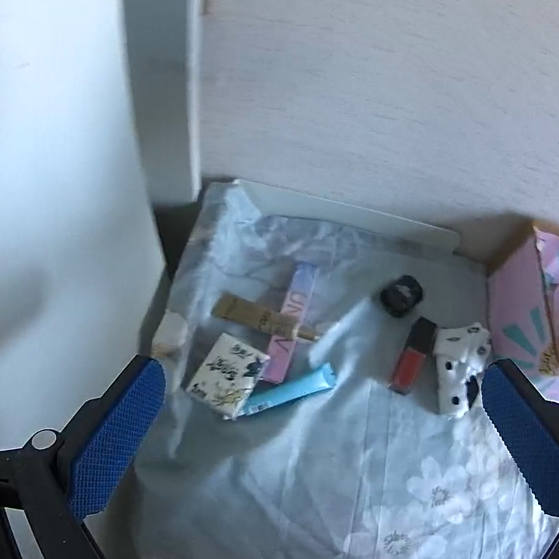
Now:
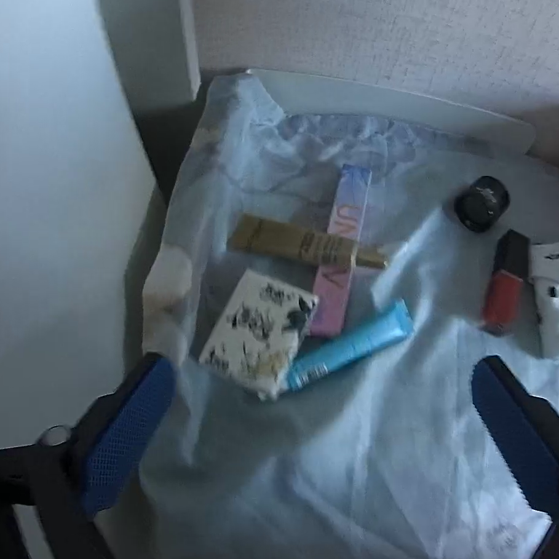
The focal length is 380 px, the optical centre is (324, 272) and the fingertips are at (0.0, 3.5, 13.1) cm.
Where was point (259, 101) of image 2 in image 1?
[242, 205]
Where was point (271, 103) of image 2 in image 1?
[251, 207]
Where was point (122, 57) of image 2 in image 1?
[145, 165]
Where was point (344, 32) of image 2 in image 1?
[305, 161]
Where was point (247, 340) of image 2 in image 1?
[219, 380]
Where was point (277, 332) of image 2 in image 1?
[239, 376]
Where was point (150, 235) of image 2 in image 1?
[159, 304]
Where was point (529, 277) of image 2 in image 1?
[433, 353]
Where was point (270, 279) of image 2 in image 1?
[238, 341]
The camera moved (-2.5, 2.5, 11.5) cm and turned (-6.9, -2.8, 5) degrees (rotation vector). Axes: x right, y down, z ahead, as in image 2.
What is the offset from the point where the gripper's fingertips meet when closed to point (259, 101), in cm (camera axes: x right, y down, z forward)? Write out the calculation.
Same point in image 1: (242, 205)
Lens distortion: too large to triangulate
Depth by eye: about 29.0 cm
Right of the camera: about -5.4 cm
Down from the camera: about -14.2 cm
From the fingertips = (right, down, depth) - fingertips = (-5.4, -14.2, 29.0) - (0.0, 3.5, 13.1) = (-5.4, -17.7, 15.9) cm
Between the fingers? no
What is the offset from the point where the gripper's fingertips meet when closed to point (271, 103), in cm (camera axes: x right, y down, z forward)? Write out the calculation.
Same point in image 1: (251, 207)
Lens distortion: too large to triangulate
Depth by eye: about 29.9 cm
Right of the camera: about -4.6 cm
Down from the camera: about -14.4 cm
From the fingertips = (right, down, depth) - fingertips = (-4.6, -14.4, 29.9) - (0.0, 3.5, 13.1) = (-4.6, -17.9, 16.8) cm
Between the fingers? no
